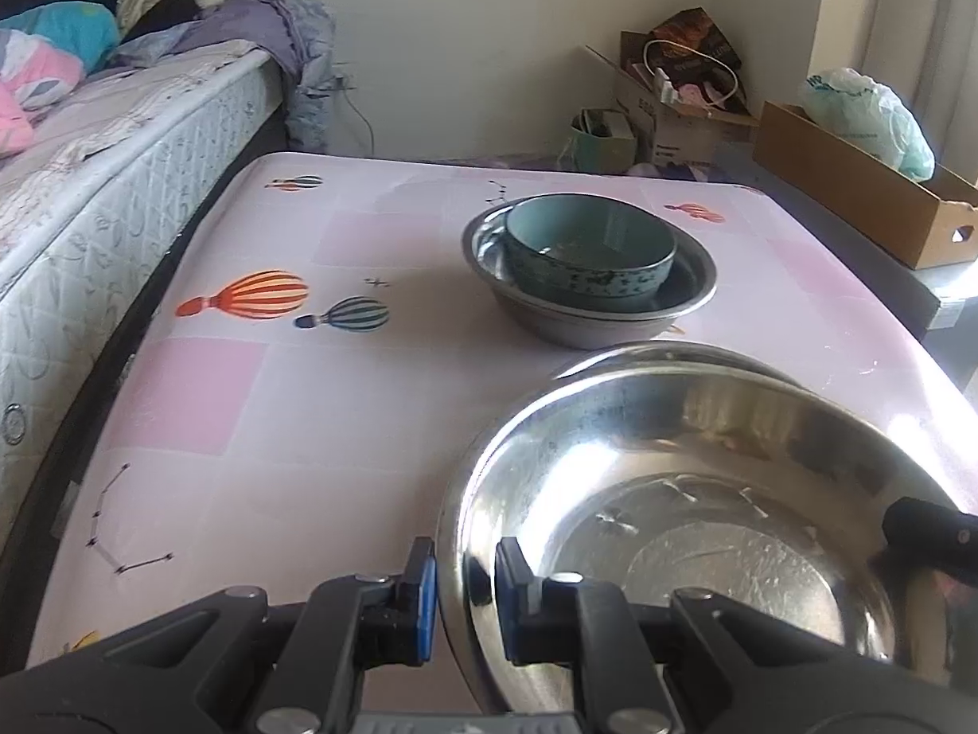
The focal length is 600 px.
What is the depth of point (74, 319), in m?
0.614
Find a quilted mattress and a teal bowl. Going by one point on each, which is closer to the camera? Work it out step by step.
Quilted mattress: at (94, 219), depth ≈ 64.4 cm
Teal bowl: at (567, 226), depth ≈ 40.1 cm
Comparison: 40.1 < 64.4
Answer: teal bowl
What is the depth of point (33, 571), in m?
0.484
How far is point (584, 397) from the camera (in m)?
0.202
